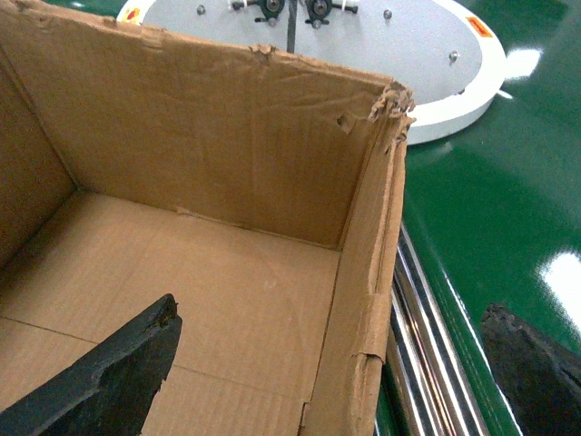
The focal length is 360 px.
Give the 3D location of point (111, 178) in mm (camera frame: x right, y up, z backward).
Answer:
(-188, 48, -368)

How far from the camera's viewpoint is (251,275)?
348 millimetres

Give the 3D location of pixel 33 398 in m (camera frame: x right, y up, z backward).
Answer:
(-0.048, -0.031, -0.065)

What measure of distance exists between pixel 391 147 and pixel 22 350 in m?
0.321

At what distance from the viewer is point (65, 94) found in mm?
292

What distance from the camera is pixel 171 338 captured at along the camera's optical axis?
0.094 meters

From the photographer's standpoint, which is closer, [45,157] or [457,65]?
[45,157]

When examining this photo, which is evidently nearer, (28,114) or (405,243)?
(28,114)

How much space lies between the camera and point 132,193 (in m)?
0.380

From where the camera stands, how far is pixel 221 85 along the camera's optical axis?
0.825 feet

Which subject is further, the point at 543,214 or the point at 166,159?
the point at 543,214

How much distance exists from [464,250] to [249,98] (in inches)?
11.48

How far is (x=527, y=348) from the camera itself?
0.082 m

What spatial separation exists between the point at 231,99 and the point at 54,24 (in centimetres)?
12.9

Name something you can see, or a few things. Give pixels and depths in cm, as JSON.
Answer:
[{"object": "shiny metal rail", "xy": [423, 353], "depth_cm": 32.3}]

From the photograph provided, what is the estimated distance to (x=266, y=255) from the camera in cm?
36.2

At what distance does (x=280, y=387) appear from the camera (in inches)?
11.39

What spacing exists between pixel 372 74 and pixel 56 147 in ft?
1.004
